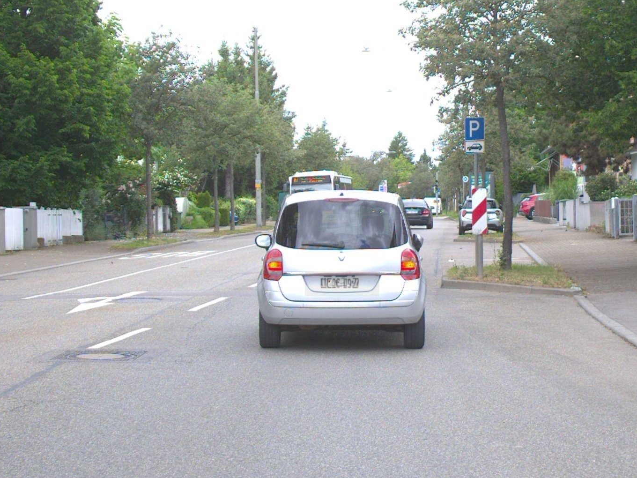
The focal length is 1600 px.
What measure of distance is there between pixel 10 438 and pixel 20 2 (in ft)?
128

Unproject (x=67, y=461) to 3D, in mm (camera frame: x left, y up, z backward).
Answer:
(1480, -1301, -9500)

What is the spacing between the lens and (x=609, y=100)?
2974cm

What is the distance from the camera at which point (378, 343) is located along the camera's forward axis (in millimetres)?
16866

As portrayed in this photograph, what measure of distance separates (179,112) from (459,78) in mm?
29499

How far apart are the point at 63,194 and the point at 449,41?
27.0 metres

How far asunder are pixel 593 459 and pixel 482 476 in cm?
94

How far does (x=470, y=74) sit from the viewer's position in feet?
89.5

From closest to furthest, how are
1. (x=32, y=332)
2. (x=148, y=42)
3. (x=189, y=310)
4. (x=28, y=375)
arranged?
1. (x=28, y=375)
2. (x=32, y=332)
3. (x=189, y=310)
4. (x=148, y=42)

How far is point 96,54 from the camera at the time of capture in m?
48.0

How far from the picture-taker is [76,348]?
645 inches

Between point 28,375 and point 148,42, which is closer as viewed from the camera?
point 28,375

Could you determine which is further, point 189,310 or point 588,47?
point 588,47

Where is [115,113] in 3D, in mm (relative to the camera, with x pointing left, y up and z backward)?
(6171, 3796, -48836)

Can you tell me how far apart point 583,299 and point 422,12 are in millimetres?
6544

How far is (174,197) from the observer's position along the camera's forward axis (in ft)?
240

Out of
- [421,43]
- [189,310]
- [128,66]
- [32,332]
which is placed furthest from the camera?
[128,66]

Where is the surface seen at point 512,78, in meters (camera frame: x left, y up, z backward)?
(-3.22, 2.64, -26.53)

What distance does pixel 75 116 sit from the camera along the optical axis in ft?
162

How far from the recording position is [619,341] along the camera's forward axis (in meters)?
17.1

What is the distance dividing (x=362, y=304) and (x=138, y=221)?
50301 mm

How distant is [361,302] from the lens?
48.9 feet

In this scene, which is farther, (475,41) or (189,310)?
(475,41)
